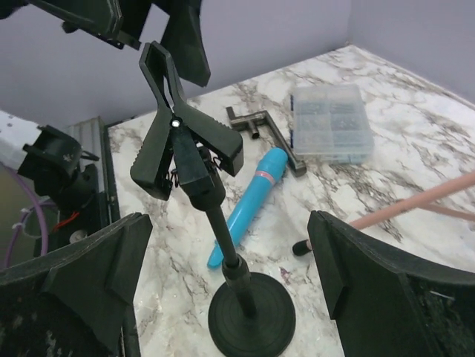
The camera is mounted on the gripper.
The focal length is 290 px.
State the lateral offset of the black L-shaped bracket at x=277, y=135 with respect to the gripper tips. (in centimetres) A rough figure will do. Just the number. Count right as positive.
8
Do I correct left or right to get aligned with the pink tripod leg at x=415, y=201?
right
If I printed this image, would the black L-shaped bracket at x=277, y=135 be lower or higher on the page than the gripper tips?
higher
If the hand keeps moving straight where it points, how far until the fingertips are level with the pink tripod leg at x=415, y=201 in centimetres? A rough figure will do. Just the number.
10
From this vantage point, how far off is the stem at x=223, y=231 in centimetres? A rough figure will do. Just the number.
21
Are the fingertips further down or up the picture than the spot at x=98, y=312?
up
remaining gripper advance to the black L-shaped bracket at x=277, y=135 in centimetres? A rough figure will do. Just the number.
35
